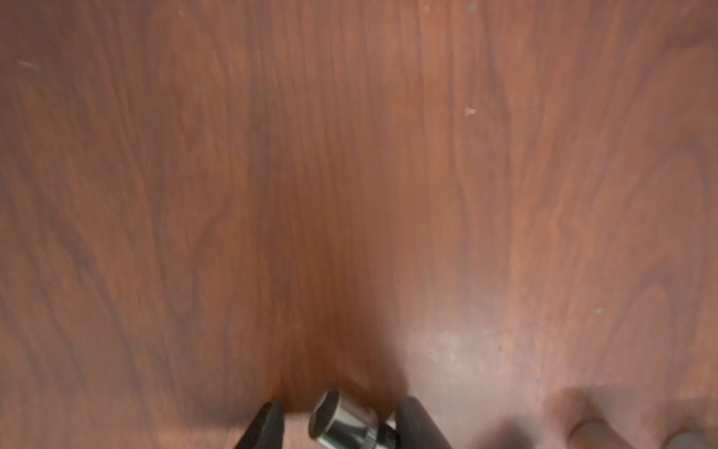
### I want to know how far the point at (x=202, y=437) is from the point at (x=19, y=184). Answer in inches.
3.4in

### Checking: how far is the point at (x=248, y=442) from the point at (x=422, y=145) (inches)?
3.3in

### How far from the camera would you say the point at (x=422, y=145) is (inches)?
3.2in

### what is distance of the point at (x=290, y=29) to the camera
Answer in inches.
2.9in

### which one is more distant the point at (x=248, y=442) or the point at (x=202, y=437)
the point at (x=202, y=437)

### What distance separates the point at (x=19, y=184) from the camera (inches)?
2.9in

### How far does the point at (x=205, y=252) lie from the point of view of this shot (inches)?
3.2in

